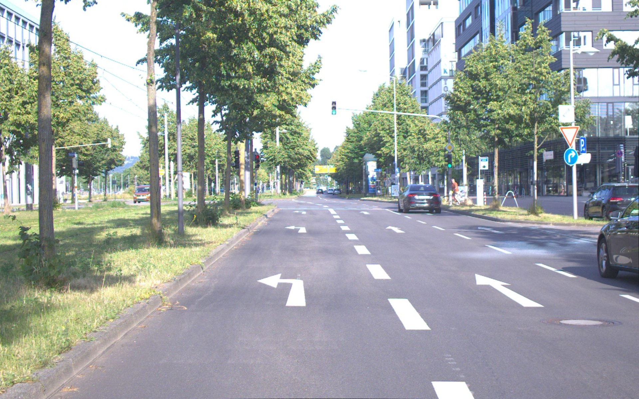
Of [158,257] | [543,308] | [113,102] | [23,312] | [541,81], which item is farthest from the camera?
[113,102]

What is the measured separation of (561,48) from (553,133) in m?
3.33

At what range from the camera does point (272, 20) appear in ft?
76.4

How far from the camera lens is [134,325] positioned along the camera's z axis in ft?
36.4

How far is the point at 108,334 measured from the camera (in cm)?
1028

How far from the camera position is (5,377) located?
774 centimetres

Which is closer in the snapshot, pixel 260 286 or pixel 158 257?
pixel 260 286

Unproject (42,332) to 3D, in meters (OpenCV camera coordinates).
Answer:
(-2.44, 1.21, 10.12)

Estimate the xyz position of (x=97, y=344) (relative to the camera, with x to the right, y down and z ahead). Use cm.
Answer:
(-185, 125, 961)

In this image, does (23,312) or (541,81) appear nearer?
(23,312)

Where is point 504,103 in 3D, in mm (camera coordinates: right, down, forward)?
(7226, -3516, 43969)

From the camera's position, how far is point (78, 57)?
6286 centimetres

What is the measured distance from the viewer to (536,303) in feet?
47.2

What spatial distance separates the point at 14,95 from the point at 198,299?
40.1 meters

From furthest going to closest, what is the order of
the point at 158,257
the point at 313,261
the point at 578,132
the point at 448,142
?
the point at 448,142 > the point at 578,132 > the point at 313,261 > the point at 158,257

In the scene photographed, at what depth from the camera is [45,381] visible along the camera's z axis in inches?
309

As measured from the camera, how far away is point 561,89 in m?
43.8

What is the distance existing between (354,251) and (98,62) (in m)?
42.0

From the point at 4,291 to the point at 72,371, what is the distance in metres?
6.32

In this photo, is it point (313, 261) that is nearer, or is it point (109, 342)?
point (109, 342)

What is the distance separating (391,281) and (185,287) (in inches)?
135

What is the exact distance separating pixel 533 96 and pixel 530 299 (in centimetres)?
3055

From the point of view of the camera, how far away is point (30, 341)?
9.45 metres
